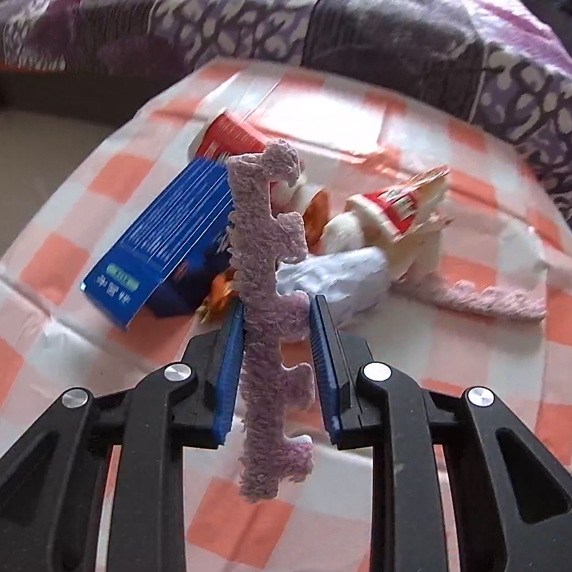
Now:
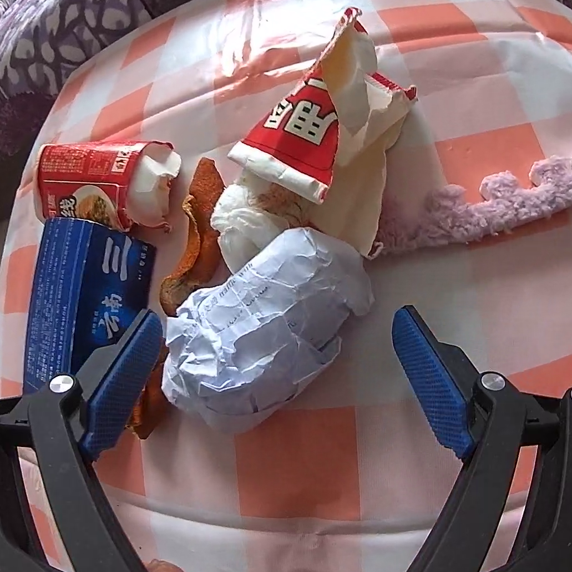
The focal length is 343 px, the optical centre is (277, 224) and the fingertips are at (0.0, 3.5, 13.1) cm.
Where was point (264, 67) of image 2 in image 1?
[377, 161]
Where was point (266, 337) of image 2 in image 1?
[349, 285]
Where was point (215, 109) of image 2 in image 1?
[338, 167]
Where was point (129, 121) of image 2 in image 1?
[275, 133]
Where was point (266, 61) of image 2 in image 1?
[379, 158]
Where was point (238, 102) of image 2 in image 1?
[352, 172]
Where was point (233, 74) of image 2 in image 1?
[357, 153]
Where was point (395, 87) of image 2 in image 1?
[439, 214]
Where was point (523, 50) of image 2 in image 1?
[515, 231]
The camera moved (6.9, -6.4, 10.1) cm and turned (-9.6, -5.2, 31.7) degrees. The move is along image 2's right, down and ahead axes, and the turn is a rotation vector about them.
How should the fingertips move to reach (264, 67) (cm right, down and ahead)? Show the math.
Match in image 1: (377, 161)
Lens distortion: noticeable, but triangulation still works here
With the camera's turn undone = (377, 161) rotated by (9.6, 5.2, -31.7) degrees = (348, 43)
Disparity in x = 348 - 264 = 84 px
Pixels from centre = 348 - 277 = 71 px
Depth = (focal length * move right - pixels from centre * move ahead) / disparity = (343 * 6.9 - 71 * 10.1) / 84 = (2366.7 - 717.1) / 84 = 1649.6 / 84 = 19.6 cm
Right of the camera ~ -0.8 cm
Down from the camera ~ -9.7 cm
From the fingertips = (right, down, depth) - fingertips = (-0.8, -9.7, 19.6) - (0.0, 3.5, 13.1) = (-0.8, -13.2, 6.5) cm
Would closing now pinch that exact spot? no
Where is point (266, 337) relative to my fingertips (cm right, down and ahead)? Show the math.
Match in image 1: (349, 285)
Lens distortion: small
With the camera's turn undone = (349, 285) rotated by (9.6, 5.2, -31.7) degrees = (387, 174)
Disparity in y = 174 - 337 = -163 px
Pixels from centre = 174 - 224 = -50 px
Depth = (focal length * move down - pixels from centre * move ahead) / disparity = (343 * (-6.4) - (-50) * 10.1) / (-163) = (-2195.2 - (-505)) / (-163) = -1690.2 / (-163) = 10.4 cm
Right of the camera ~ -0.4 cm
Down from the camera ~ 3.6 cm
From the fingertips = (right, down, depth) - fingertips = (-0.4, 3.6, 10.4) - (0.0, 3.5, 13.1) = (-0.4, 0.1, -2.7) cm
Would closing now pinch that exact spot? maybe
